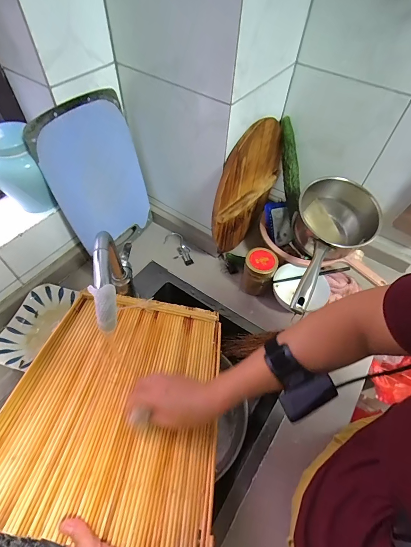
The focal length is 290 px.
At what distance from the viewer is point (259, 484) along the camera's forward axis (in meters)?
0.49

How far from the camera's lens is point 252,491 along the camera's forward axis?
1.585ft

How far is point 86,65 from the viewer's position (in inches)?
20.04

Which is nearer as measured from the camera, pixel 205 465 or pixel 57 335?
pixel 205 465

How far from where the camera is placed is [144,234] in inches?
33.07

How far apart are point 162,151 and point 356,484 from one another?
0.65 metres

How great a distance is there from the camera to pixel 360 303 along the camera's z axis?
362 mm

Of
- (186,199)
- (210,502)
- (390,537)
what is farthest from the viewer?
(186,199)

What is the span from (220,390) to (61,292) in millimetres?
442

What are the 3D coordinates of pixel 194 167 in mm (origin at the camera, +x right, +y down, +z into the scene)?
(-24, -235, 644)

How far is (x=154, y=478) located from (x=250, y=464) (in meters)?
0.19

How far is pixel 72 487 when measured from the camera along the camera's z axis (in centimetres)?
38.8

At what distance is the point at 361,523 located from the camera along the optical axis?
0.931 ft

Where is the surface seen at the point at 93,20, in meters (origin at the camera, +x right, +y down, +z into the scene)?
(-0.188, -0.427, 0.490)

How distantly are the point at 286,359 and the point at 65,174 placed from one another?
0.52m

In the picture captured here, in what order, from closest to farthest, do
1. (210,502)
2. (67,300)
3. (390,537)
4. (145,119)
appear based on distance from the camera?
(390,537)
(210,502)
(145,119)
(67,300)

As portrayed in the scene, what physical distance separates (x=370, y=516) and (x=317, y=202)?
582mm

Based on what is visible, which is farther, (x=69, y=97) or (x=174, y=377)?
(x=69, y=97)

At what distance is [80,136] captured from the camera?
1.852ft

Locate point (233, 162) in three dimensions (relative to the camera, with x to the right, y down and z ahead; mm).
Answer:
(52, -207, 542)

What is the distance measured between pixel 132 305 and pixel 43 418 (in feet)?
0.79

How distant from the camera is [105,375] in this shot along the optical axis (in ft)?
1.65

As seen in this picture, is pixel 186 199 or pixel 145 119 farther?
pixel 186 199
